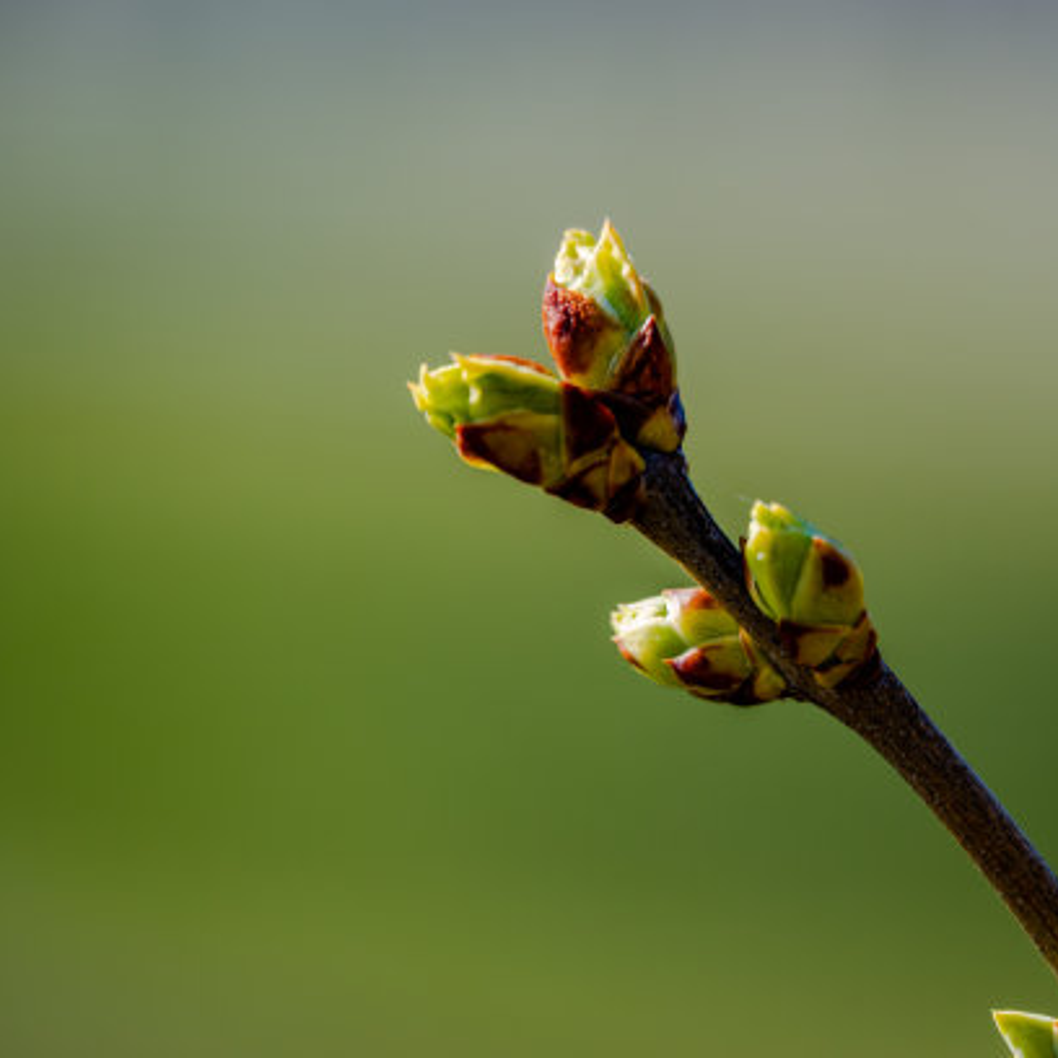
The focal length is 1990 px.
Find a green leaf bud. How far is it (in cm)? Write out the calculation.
Pixel: (613, 335)
Edges: (566, 232), (667, 449)
Apparent size = sqrt((667 - 566)**2 + (449 - 232)**2) = 239 px
True size ~ 1.1 cm
Distance = focal length * true size / apparent size = 1990 * 1.1 / 239 = 9.2 cm
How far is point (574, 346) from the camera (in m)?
0.091
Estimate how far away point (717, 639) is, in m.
0.095
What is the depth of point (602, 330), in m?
0.091
